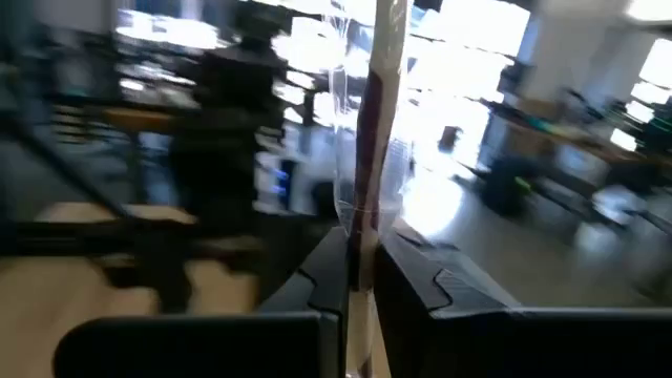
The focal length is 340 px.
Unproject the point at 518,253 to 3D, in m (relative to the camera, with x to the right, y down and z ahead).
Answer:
(1.423, 0.523, 2.628)

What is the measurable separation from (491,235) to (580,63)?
214.0 centimetres

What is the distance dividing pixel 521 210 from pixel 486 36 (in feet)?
6.285

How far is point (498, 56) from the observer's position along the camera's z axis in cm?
368.9

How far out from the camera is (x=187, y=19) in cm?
270.7

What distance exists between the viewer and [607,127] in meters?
3.322

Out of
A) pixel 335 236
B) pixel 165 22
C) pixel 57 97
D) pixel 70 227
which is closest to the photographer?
pixel 335 236

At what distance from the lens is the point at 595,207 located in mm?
2921

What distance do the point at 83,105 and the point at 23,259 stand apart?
1189 millimetres

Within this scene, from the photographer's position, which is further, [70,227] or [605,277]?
[605,277]

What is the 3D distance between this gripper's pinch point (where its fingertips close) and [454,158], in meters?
4.154

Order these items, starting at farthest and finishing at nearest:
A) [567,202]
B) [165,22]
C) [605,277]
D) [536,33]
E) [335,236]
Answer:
[536,33], [567,202], [165,22], [605,277], [335,236]

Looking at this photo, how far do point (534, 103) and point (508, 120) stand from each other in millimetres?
310

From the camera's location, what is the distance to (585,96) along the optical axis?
11.423 feet

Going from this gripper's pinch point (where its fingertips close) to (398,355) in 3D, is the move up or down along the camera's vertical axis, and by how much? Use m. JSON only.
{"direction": "down", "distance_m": 0.020}

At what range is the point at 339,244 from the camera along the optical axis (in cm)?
9.0

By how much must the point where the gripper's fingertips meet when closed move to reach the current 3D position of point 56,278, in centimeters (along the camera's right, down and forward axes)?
(-40.7, 11.4, 37.4)

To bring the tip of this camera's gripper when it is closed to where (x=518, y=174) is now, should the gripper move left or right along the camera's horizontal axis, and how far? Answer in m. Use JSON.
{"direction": "right", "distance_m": 1.698}

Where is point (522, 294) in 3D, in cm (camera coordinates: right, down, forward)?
(117.5, 67.8, 211.9)

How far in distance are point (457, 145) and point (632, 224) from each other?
5.770 ft

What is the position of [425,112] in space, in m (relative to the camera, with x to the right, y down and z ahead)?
(1.078, -0.859, 4.024)

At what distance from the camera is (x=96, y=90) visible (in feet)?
5.318

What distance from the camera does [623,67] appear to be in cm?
332.4

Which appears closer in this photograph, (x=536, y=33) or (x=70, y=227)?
(x=70, y=227)

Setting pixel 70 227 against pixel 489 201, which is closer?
pixel 70 227

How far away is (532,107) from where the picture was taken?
12.037ft

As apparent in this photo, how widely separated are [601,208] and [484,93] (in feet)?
5.351
